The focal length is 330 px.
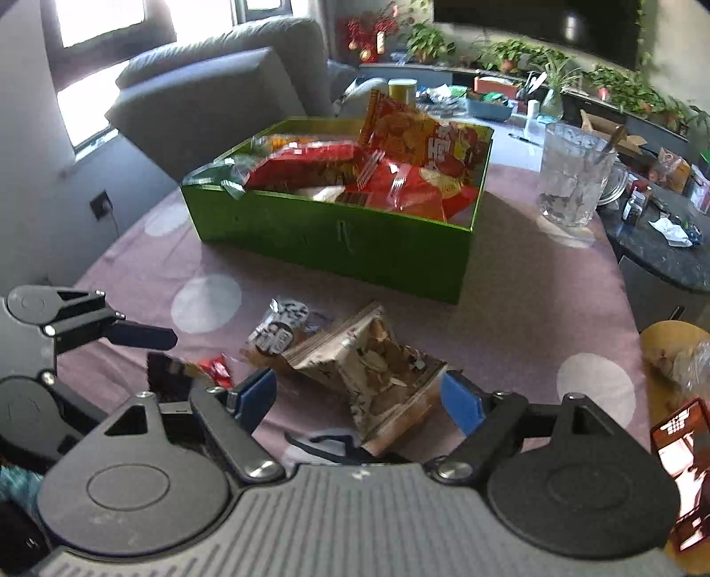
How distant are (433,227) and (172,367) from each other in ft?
0.58

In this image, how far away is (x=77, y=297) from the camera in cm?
16.7

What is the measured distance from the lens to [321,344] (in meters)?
0.20

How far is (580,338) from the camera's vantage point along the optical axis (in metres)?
0.21

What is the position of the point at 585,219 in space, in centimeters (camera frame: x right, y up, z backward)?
(25.0, 8.4, -29.4)

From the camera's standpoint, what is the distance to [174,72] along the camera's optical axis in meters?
0.51

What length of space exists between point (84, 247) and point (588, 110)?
2.86 meters

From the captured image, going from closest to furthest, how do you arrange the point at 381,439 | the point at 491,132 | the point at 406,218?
the point at 381,439, the point at 406,218, the point at 491,132

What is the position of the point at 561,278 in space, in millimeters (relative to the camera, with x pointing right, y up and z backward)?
(181, 15, -254)

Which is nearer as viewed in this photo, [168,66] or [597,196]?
[597,196]

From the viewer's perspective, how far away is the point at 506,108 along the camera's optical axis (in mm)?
835

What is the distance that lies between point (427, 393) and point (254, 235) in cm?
20.1

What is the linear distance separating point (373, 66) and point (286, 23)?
1800 millimetres

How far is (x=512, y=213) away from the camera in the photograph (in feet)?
1.07

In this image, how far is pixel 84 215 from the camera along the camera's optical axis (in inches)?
31.81

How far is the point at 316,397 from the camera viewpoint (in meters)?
0.20

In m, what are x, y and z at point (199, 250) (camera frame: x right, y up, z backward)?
(-0.165, 0.047, -0.314)

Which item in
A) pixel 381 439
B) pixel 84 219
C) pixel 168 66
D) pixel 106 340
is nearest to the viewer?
pixel 381 439

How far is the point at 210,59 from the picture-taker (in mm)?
513

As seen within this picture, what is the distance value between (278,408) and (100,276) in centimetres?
29.0

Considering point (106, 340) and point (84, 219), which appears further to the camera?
point (84, 219)

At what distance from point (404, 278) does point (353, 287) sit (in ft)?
0.14

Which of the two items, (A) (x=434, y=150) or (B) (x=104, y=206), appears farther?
(B) (x=104, y=206)
